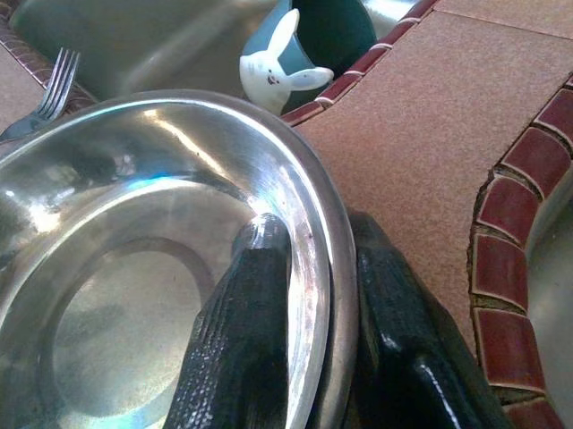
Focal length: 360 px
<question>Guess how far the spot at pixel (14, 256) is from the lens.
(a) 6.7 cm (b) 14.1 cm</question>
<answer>b</answer>
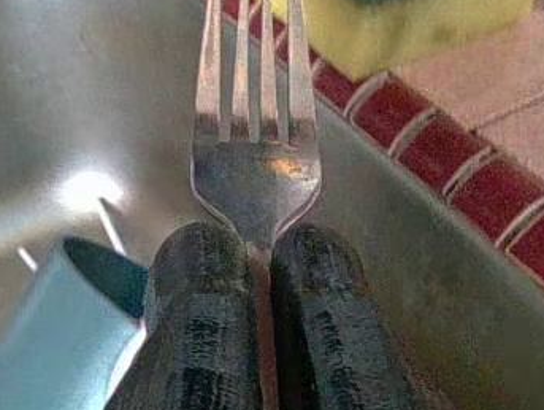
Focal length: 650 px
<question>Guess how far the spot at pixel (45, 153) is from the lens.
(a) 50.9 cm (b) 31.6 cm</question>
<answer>b</answer>
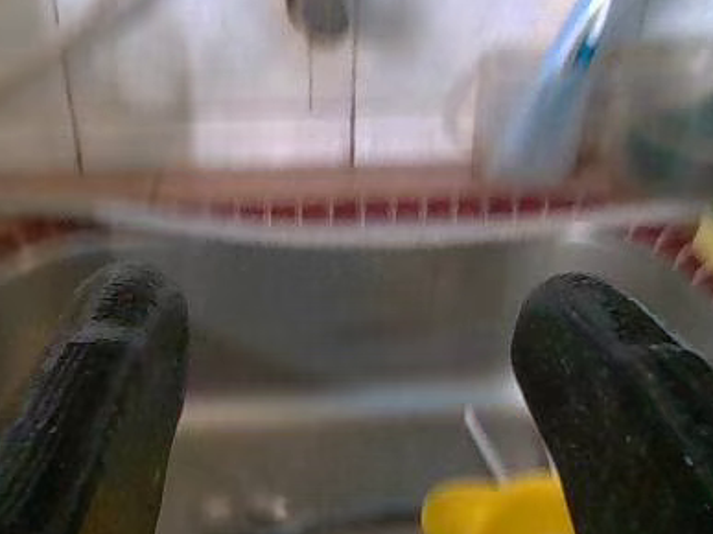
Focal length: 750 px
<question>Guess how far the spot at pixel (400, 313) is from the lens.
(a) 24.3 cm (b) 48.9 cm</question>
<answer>b</answer>
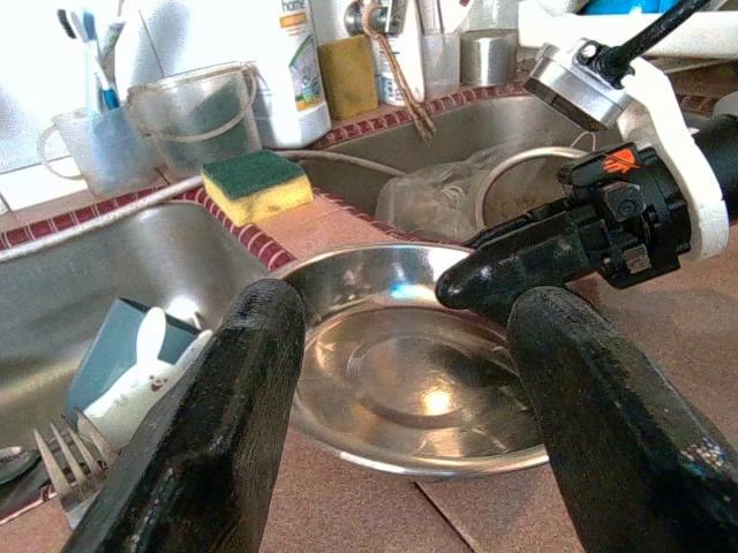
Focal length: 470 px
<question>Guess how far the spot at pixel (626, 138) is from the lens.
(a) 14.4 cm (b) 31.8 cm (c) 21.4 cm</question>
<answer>c</answer>
